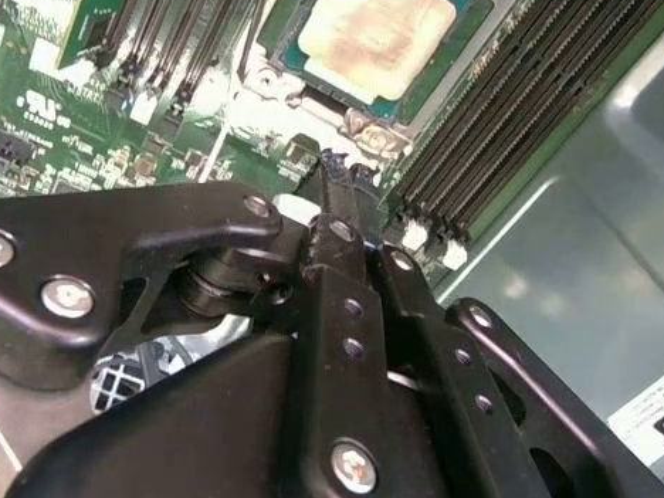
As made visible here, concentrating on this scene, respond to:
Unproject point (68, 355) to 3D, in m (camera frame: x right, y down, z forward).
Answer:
(-0.031, 0.012, 0.064)

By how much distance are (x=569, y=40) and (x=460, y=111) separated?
0.143 feet

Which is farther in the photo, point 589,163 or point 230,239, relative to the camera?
point 589,163

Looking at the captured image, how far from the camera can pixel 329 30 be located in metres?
0.186

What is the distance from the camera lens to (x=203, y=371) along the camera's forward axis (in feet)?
0.242

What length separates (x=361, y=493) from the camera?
0.061 metres

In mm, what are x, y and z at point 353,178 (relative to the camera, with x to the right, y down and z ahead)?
(6, -20, 159)

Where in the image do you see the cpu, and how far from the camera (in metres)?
(378, 16), 0.184 metres

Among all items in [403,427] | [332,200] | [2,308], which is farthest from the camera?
[332,200]

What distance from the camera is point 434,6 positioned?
184 mm

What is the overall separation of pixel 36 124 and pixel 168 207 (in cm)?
14.5

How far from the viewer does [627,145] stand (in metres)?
0.199

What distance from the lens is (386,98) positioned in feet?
0.660

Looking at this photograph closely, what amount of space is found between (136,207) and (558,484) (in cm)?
8.6

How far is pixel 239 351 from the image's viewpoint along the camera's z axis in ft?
0.265

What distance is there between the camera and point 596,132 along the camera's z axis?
8.39 inches

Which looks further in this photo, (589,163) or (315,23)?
(589,163)

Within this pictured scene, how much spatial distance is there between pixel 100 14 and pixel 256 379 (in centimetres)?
14.3
